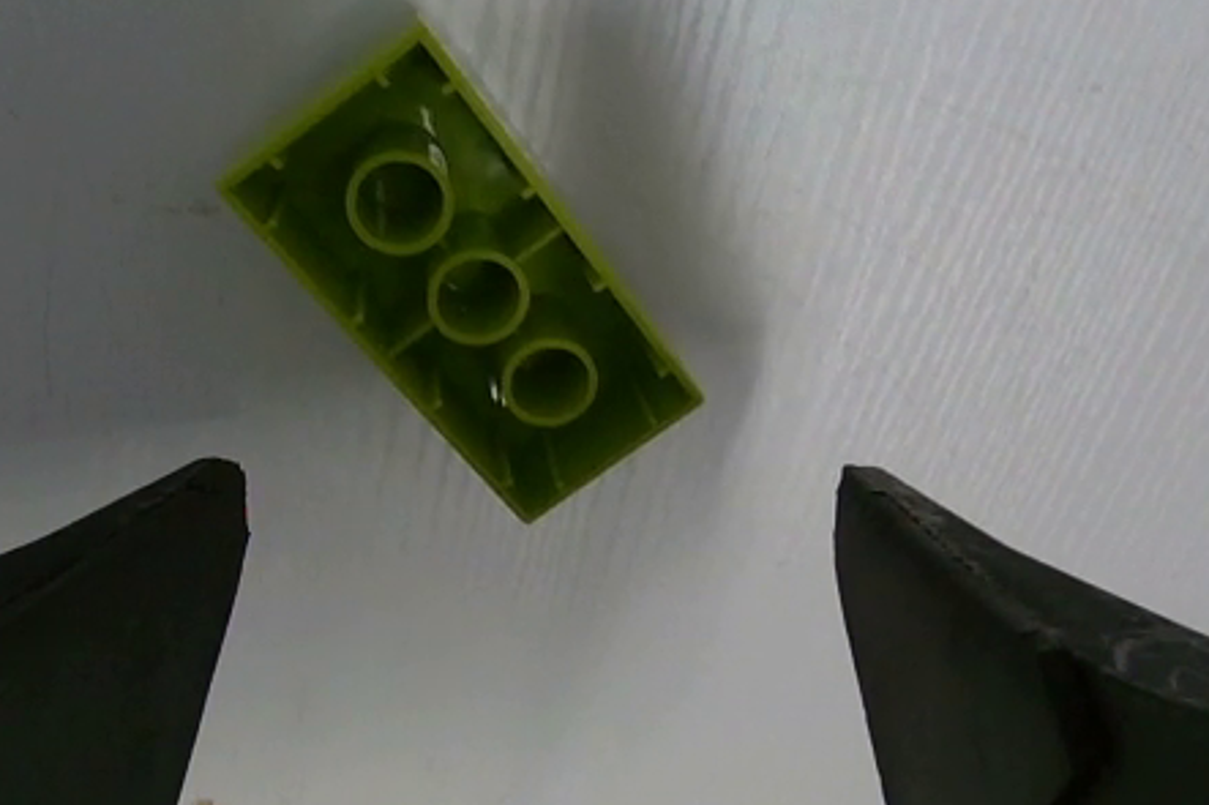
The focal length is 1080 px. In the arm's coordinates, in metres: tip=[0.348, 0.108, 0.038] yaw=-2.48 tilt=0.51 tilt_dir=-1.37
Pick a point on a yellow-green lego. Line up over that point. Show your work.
Yellow-green lego: at (402, 203)
Where the gripper would land: (529, 476)
Error right in the image ≈ -0.015 m
Error up in the image ≈ 0.039 m
Image right, in the arm's axes = (cos(yaw), sin(yaw)) = (cos(-2.48), sin(-2.48)) = (-0.789, -0.614)
Image up, in the arm's axes = (-sin(yaw), cos(yaw)) = (0.614, -0.789)
Move = error right × image right + error up × image up = -0.015 × (-0.789, -0.614) + 0.039 × (0.614, -0.789) = (0.036, -0.022) m
New position = tip + move = (0.348, 0.108) + (0.036, -0.022) = (0.384, 0.086) m
Distance to move = √(0.036² + (-0.022)²) = 0.042 m
Lined up already (within 0.02 m)? 0.042 ≥ 0.02, so no
